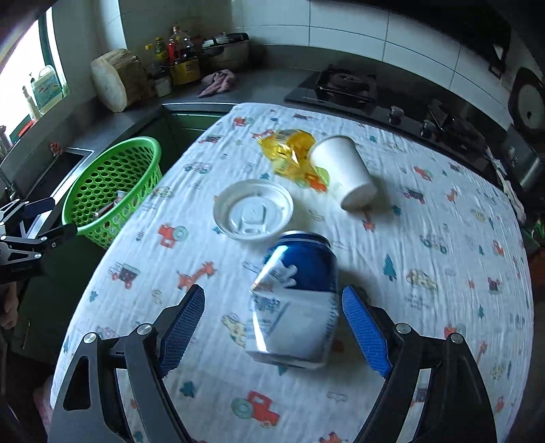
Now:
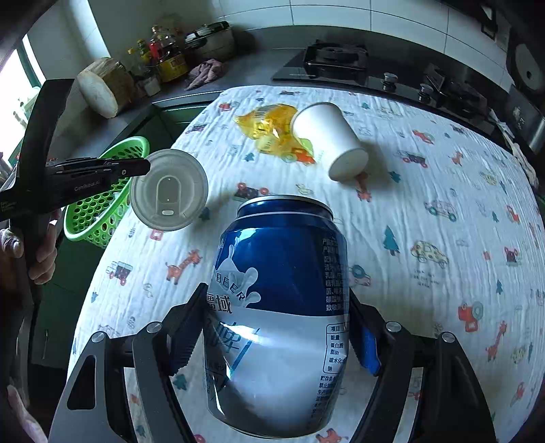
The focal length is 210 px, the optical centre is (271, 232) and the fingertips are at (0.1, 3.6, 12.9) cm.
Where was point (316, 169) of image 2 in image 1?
[327, 196]
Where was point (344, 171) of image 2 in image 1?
[354, 203]
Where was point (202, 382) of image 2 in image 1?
[212, 391]
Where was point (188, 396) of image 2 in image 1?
[195, 404]
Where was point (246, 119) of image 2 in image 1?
[267, 141]
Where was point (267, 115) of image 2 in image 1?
[288, 139]
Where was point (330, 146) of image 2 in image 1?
[345, 179]
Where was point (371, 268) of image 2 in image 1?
[372, 291]
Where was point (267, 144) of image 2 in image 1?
[281, 166]
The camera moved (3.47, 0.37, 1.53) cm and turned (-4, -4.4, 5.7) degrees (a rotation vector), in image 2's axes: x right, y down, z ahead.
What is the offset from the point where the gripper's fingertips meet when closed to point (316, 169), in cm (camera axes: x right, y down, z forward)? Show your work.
In image 1: (327, 196)
Lens distortion: small
Without the rotation = (327, 196) rotated by (4, 4.4, -5.7) degrees = (341, 173)
Shift in x = 341 - 316 = 25 px
Pixels from centre = 341 - 271 = 70 px
Depth = (focal length * move right - pixels from centre * move ahead) / shift = (210 * 3.47 - 70 * 1.53) / 25 = (728.7 - 107.1) / 25 = 621.6 / 25 = 24.9 cm
Right of the camera ≈ 5.5 cm
Down from the camera ≈ -7.8 cm
Offset = (right, down, depth) - fingertips = (5.5, -7.8, 24.9) - (0.1, 3.6, 12.9) = (5.4, -11.4, 12.0) cm
Between the fingers? no
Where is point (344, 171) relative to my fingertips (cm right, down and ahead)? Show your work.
In image 1: (354, 203)
Lens distortion: small
Without the rotation = (354, 203) rotated by (4, 4.4, -5.7) degrees = (370, 177)
Shift in x = 370 - 344 = 26 px
Pixels from centre = 370 - 271 = 99 px
Depth = (focal length * move right - pixels from centre * move ahead) / shift = (210 * 3.47 - 99 * 1.53) / 26 = (728.7 - 151.47) / 26 = 577.23 / 26 = 22.2 cm
Right of the camera ≈ 8.3 cm
Down from the camera ≈ -6.8 cm
Offset = (right, down, depth) - fingertips = (8.3, -6.8, 22.2) - (0.1, 3.6, 12.9) = (8.2, -10.4, 9.3) cm
Between the fingers? no
